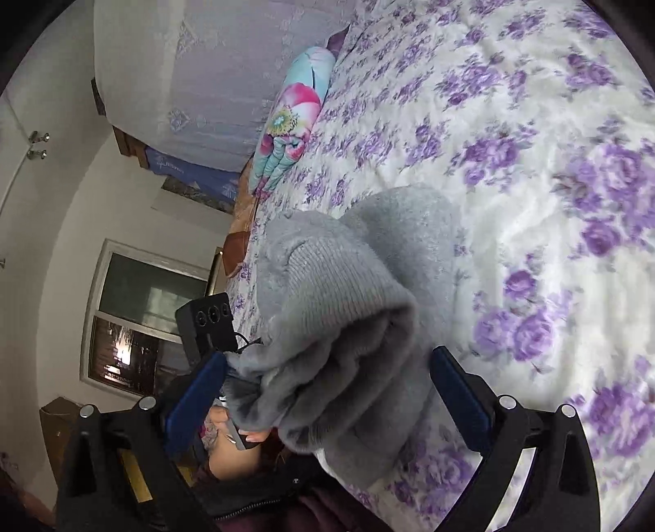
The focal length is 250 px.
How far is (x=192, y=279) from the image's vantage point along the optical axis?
1.828 m

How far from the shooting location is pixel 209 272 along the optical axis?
1.824m

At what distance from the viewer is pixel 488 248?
0.114 meters

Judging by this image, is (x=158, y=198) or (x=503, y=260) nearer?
(x=503, y=260)

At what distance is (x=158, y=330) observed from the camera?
5.448 feet

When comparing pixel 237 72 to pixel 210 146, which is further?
pixel 210 146

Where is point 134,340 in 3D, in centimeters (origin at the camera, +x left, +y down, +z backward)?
(171.2, 54.1, -169.0)

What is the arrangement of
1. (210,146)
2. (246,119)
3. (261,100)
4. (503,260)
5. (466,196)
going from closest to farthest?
(503,260)
(466,196)
(261,100)
(246,119)
(210,146)

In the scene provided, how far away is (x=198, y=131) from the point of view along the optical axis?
95.7cm

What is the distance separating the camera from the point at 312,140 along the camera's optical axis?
510 millimetres

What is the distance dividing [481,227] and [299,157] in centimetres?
55.9

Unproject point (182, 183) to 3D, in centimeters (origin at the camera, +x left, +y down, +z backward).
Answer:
(116.4, -75.9, -166.0)

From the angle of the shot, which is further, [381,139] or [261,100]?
[261,100]

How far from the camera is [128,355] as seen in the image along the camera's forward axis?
5.393 ft

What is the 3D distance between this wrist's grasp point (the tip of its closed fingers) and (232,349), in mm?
222

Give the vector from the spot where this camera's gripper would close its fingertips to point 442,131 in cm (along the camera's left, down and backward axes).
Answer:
(-9.0, -15.6, -3.4)

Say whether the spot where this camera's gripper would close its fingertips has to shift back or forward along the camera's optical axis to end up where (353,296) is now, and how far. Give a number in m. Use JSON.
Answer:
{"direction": "back", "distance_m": 0.035}

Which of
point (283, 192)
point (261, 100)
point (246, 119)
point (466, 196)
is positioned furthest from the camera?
point (246, 119)

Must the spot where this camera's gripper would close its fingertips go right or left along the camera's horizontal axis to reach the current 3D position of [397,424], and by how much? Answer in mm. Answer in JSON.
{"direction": "right", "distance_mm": 36}

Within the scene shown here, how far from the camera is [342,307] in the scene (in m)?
0.094

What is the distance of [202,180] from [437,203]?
1.847 meters

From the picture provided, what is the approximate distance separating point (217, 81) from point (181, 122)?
12.88 inches

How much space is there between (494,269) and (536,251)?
0.025 meters

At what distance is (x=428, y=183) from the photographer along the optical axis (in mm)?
169

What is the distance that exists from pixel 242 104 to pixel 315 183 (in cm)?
77.2

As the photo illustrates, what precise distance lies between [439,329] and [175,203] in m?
2.120

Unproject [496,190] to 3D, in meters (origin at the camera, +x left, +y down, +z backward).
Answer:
(-0.095, -0.050, -0.114)
